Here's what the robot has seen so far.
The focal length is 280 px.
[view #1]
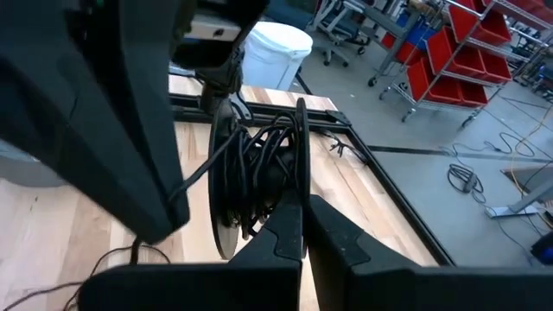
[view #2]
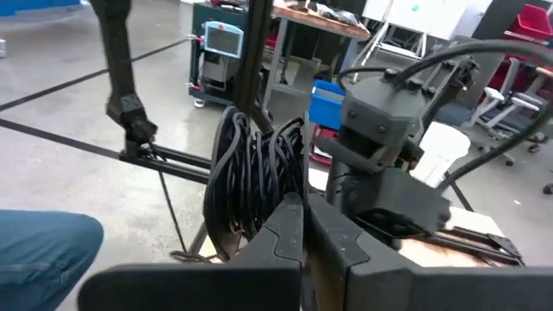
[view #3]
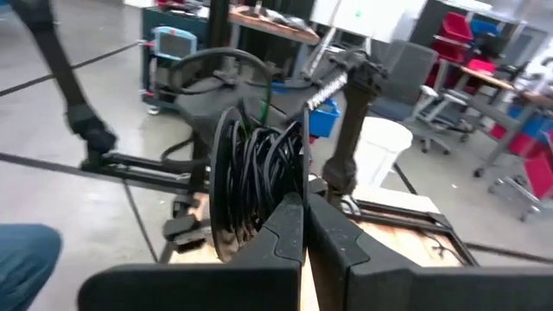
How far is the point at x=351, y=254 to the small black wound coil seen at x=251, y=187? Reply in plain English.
Just about 7 cm.

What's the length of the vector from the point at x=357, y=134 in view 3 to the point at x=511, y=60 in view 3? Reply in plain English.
They're about 472 cm apart.

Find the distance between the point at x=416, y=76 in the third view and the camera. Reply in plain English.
It's roughly 283 cm from the lens.

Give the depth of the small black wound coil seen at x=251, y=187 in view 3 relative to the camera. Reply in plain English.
Roughly 12 cm.

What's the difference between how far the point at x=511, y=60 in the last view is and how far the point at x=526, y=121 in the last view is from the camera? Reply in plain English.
Looks like 104 cm.

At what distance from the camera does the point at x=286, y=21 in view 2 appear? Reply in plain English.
220 cm from the camera.

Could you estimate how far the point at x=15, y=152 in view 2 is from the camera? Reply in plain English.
I'd say 169 cm.

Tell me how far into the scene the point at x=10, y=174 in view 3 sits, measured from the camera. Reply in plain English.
That's 160 cm.

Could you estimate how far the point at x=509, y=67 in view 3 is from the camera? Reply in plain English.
Close to 344 cm.

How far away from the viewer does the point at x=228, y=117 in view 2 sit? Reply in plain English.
The depth is 12 cm.

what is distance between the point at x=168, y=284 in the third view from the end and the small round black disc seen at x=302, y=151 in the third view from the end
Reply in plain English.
Around 8 cm, point to point.

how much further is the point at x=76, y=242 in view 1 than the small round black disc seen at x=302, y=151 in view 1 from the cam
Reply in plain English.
It's 23 cm deeper.

